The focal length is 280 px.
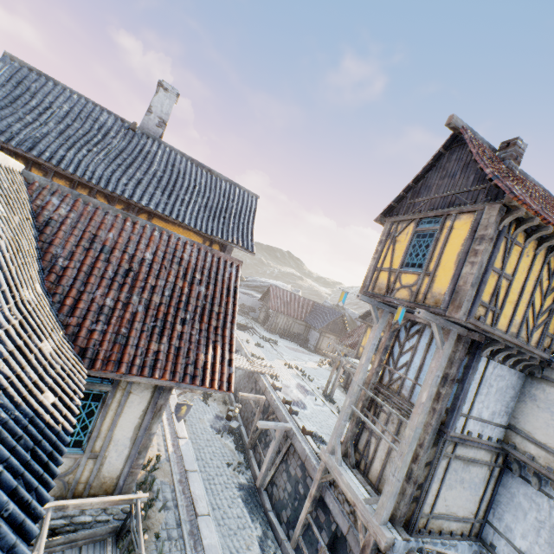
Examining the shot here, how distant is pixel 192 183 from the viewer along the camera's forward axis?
469 inches

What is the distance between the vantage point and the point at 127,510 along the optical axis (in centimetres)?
596

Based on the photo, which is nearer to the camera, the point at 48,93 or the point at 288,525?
the point at 48,93

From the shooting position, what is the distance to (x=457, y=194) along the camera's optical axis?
26.9ft

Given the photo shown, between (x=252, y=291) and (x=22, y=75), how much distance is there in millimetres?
46985

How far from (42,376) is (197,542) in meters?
5.53

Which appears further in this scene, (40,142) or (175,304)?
(40,142)

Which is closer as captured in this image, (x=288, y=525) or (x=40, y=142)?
(x=40, y=142)

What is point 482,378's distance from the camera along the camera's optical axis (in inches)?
314

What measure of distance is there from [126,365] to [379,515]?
783cm

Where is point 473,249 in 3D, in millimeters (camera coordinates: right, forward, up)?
(4960, 7008, 690)

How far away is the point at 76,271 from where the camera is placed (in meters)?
5.80

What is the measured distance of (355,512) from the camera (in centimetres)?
863

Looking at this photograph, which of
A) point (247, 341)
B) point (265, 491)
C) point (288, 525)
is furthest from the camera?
point (247, 341)

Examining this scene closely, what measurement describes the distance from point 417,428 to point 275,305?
30098mm

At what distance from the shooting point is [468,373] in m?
7.80

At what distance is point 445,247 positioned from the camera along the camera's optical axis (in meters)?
7.78

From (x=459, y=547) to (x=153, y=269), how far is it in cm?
1174

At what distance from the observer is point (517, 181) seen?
8.45 metres

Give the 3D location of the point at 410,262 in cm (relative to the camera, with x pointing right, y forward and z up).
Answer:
(421, 872, 45)

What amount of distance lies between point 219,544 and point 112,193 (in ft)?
33.7

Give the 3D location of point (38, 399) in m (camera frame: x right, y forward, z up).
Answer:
(-2.79, 3.24, -1.43)

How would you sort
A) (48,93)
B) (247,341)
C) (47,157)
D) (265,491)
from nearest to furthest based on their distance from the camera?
(47,157) → (48,93) → (265,491) → (247,341)
